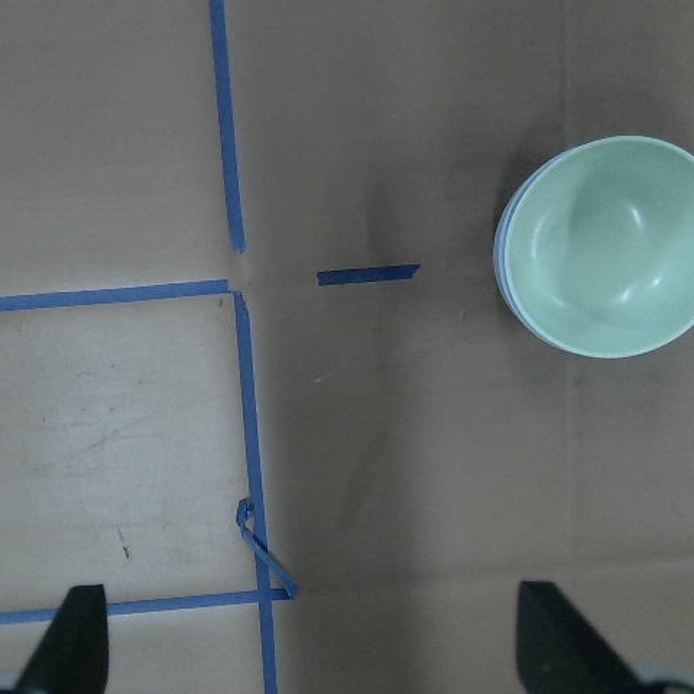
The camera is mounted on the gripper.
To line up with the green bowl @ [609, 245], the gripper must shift right.
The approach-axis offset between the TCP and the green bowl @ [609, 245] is 32 cm.
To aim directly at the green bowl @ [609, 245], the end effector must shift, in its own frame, up.
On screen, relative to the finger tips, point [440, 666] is lower.
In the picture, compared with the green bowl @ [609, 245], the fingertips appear lower.
